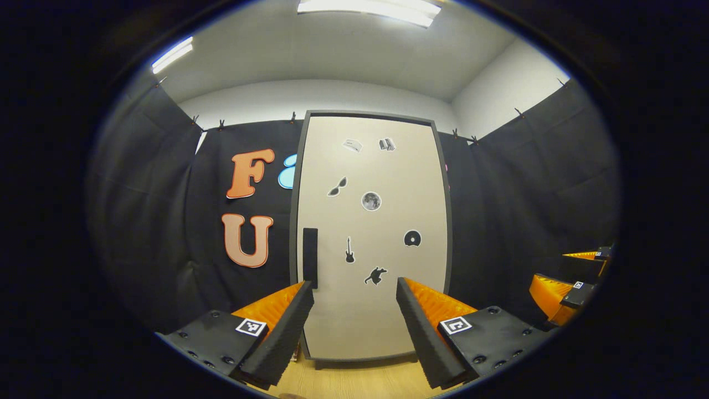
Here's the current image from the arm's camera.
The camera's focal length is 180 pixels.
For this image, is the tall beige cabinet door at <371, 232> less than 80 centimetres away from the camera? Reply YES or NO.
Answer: YES
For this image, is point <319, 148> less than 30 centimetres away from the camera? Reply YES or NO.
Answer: NO
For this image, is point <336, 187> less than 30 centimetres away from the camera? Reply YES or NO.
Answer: NO
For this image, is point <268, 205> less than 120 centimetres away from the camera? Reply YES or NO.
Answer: YES
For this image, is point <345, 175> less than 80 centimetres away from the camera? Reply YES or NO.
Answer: YES
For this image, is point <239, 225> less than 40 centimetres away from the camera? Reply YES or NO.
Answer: NO
